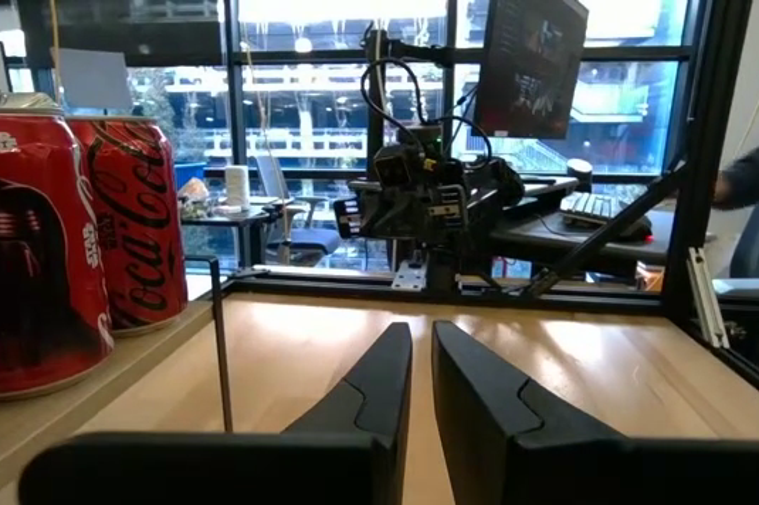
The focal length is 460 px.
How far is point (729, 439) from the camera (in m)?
0.42
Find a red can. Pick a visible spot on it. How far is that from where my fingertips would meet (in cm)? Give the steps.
Where the fingertips would meet: pixel (417, 340), depth ≈ 11.0 cm
Red can: pixel (129, 169), depth ≈ 24.2 cm
Ahead = object depth − fingertip depth = 24.2 − 11.0 = 13.2 cm
Right of the fingertips ≈ -14.0 cm
Down from the fingertips ≈ -6.7 cm
Distance = √(ahead² + right² + down²) = √(13.2² + (-14.0)² + (-6.7)²) = 20.4 cm
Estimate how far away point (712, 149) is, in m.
0.64
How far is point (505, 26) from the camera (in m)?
0.94
